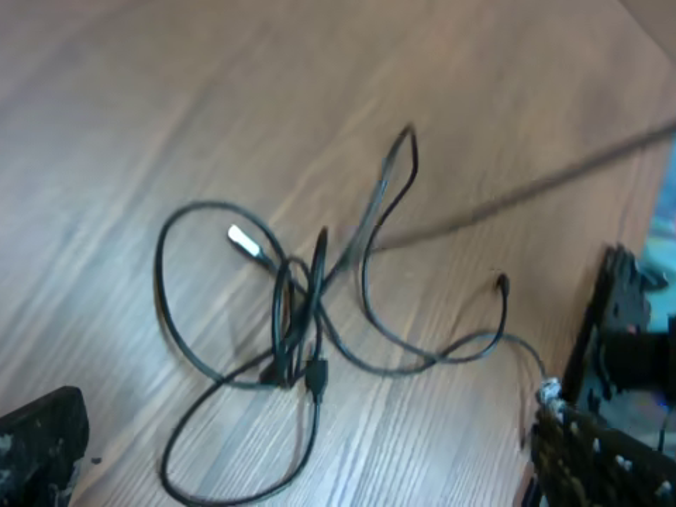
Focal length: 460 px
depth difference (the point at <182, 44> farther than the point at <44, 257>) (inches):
3
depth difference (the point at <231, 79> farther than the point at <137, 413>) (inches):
3
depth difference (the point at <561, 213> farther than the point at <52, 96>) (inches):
9
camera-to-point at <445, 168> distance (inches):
20
